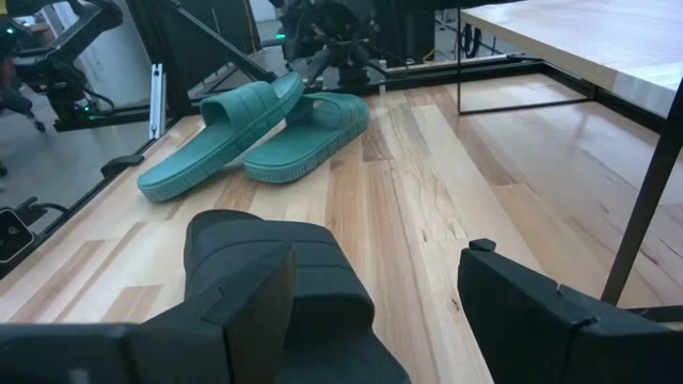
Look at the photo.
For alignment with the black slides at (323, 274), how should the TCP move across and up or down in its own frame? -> Left 2.0 centimeters, down 4.5 centimeters.
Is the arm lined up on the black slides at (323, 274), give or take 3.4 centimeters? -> No.
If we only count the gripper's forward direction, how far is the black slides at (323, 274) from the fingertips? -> 5.6 centimeters.
